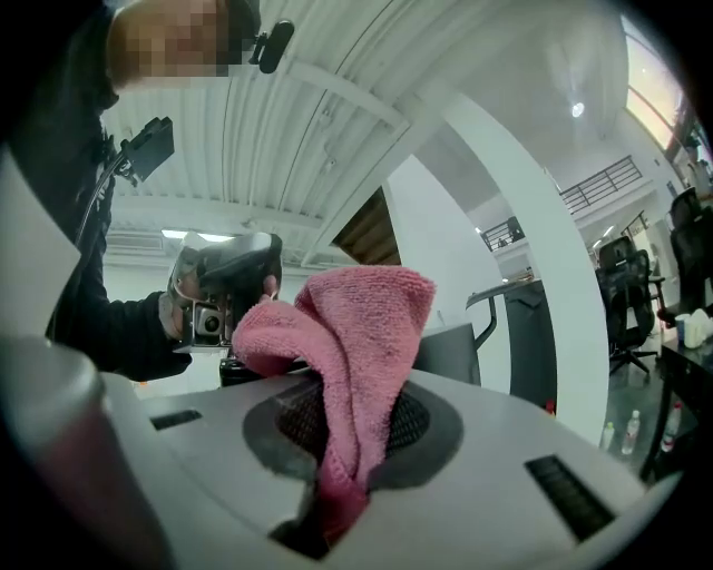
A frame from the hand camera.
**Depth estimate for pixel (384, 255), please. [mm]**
2786 millimetres

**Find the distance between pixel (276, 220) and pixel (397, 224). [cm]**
158.4 centimetres

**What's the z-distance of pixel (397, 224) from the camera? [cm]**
145.5 centimetres

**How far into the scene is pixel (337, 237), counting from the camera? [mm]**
2773 millimetres

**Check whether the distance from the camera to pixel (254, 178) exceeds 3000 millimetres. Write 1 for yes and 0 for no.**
0

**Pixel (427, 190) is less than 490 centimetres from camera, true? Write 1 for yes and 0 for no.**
1

